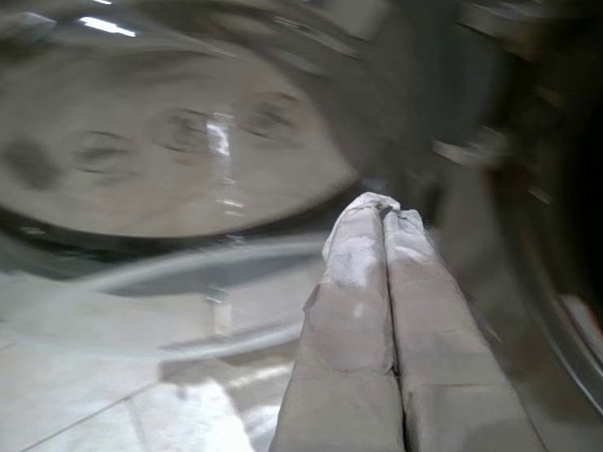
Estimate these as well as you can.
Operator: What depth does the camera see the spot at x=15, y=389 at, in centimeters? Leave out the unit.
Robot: 102.5
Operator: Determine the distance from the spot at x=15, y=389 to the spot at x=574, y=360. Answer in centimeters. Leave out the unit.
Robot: 98.2
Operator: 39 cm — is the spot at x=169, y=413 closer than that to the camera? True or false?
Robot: false
